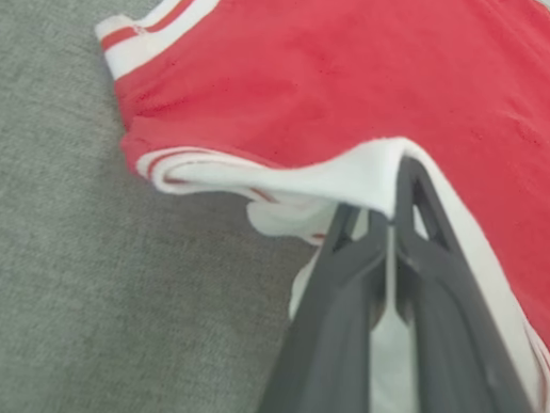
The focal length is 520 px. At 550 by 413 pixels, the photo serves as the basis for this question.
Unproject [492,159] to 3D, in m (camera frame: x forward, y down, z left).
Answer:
(0.257, -0.024, -0.115)

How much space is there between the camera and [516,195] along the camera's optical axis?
0.26 meters

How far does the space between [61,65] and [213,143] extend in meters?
0.05

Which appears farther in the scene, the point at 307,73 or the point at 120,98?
the point at 307,73

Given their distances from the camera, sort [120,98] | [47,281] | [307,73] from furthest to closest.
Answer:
1. [307,73]
2. [120,98]
3. [47,281]

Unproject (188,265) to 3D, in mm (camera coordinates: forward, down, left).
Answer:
(165, 17, 25)

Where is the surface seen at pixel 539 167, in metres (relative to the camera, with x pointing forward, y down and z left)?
(0.272, -0.022, -0.150)

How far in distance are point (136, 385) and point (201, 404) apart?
0.02m

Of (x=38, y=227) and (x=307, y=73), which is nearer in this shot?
(x=38, y=227)

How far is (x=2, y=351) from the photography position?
0.14 m

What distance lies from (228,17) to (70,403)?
14.5 cm

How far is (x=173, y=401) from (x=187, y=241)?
0.148ft

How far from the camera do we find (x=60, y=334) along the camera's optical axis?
0.15 meters

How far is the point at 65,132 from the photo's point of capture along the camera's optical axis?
164 mm

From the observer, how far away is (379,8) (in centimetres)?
26.1

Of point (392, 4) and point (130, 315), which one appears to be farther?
point (392, 4)

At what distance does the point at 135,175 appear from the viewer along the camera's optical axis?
0.549 feet

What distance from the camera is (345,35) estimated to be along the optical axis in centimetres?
23.8

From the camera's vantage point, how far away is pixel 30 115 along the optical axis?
0.531ft

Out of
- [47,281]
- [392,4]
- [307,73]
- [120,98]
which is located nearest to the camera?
[47,281]

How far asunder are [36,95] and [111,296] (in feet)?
0.21

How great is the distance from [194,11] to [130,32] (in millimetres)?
31

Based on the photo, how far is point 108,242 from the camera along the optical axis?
0.16m
